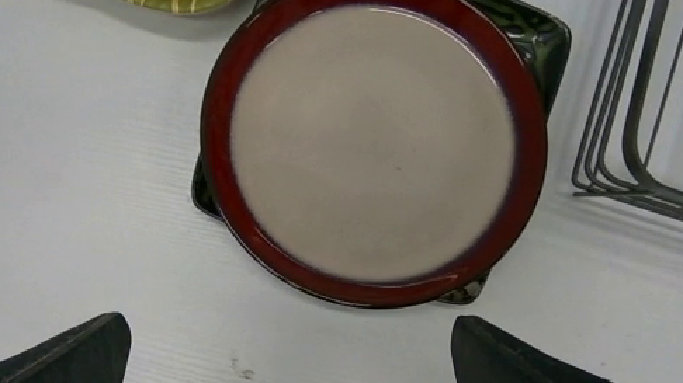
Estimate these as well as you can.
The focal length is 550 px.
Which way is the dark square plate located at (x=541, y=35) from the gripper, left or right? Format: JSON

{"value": "right"}

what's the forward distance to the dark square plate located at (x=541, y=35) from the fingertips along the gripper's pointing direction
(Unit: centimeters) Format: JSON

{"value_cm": 24.0}

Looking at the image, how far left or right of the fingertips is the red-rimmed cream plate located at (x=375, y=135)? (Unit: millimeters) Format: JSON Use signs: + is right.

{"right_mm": 44}

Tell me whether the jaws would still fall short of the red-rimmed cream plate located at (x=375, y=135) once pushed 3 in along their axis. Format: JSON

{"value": true}

